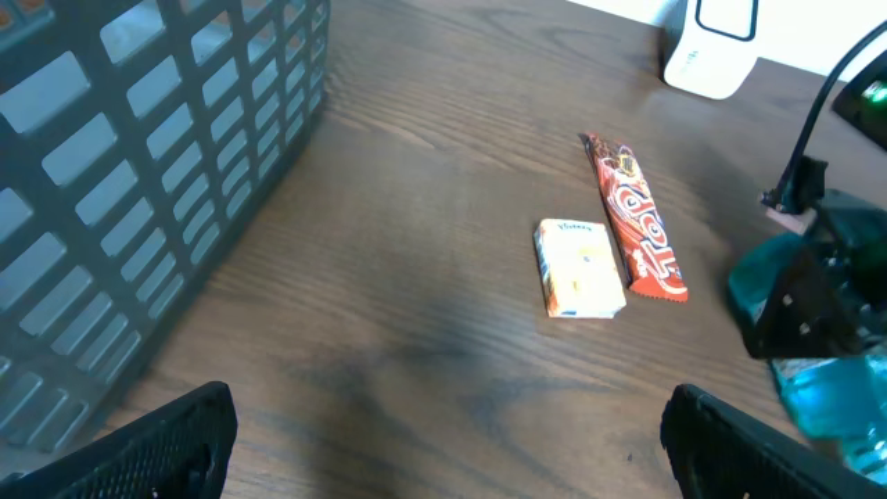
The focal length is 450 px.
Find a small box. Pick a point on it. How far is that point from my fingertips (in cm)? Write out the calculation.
Where the fingertips would meet: at (442, 409), depth ≈ 9.5 cm
Small box: at (577, 264), depth ≈ 33.5 cm
Forward = object depth − fingertip depth = 33.5 − 9.5 = 24.0 cm
Right of the fingertips ≈ 9.8 cm
Down from the fingertips ≈ -2.4 cm
Distance = √(forward² + right² + down²) = √(24.0² + 9.8² + (-2.4)²) = 26.0 cm
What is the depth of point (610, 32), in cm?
56.0
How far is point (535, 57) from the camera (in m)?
0.50
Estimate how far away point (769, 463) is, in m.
0.07
